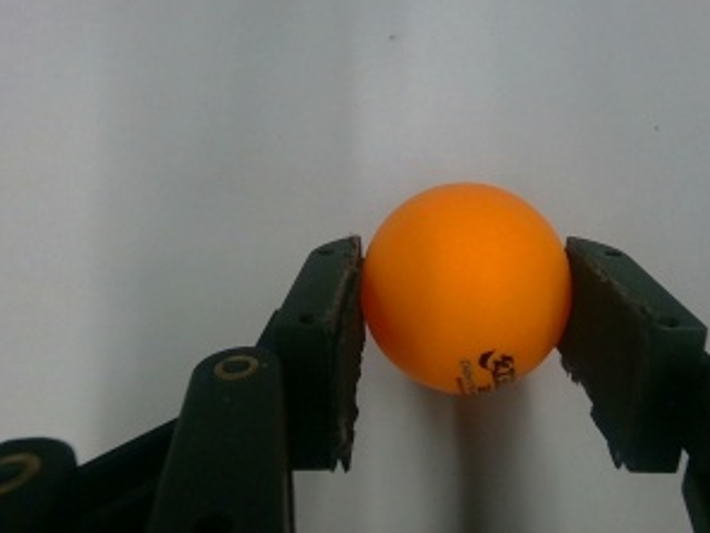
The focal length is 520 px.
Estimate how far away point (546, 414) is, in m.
0.129
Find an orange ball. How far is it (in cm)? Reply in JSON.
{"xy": [464, 268], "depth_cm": 7.9}
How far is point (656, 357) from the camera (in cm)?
6.7
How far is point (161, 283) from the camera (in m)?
0.143
